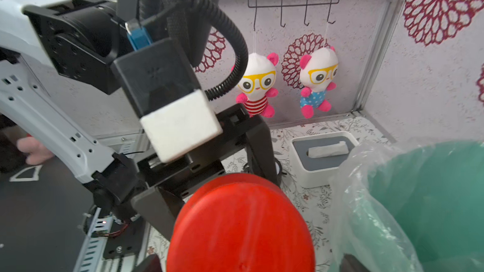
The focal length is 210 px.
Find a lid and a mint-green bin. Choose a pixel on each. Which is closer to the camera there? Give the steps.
Lid: pixel (242, 253), depth ≈ 7.9 cm
Mint-green bin: pixel (441, 212), depth ≈ 30.7 cm
Depths: 7.9 < 30.7
Closer: lid
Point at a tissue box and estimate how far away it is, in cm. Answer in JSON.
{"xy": [313, 171], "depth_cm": 49.9}
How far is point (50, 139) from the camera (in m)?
0.327
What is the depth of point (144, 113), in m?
0.085
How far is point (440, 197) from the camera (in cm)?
30.0
